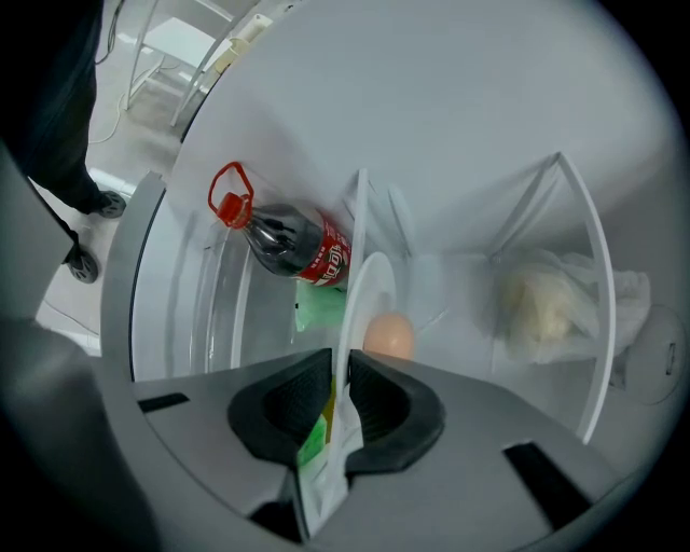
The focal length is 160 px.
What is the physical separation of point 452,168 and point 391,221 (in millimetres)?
121

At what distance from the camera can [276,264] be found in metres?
0.188

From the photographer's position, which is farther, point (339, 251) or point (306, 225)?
point (339, 251)

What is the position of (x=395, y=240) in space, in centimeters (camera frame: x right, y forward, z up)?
(9.6, 30.4, 6.0)

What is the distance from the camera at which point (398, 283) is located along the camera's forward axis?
1.223ft

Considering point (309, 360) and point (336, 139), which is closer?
point (309, 360)

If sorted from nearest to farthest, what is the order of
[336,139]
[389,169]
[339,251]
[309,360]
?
[309,360] → [336,139] → [389,169] → [339,251]

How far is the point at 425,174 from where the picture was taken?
0.142 m

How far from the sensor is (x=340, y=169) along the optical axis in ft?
0.499

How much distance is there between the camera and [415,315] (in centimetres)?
34.9

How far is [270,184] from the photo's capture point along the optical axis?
17.7 cm

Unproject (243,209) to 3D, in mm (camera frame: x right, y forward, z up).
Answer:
(-104, 144, 64)

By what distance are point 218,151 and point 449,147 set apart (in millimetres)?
225

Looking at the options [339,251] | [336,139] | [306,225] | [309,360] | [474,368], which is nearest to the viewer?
[309,360]

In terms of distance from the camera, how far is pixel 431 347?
1.040 ft

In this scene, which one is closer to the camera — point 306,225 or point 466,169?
point 466,169

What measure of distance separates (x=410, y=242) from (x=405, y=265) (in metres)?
0.085

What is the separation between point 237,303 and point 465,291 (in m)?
0.427

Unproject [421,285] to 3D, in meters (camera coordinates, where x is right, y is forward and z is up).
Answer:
(0.175, 0.357, -0.030)

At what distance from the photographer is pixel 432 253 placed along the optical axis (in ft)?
1.133

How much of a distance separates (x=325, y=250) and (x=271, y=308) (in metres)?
0.135

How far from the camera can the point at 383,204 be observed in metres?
0.202

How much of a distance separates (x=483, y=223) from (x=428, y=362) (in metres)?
0.297
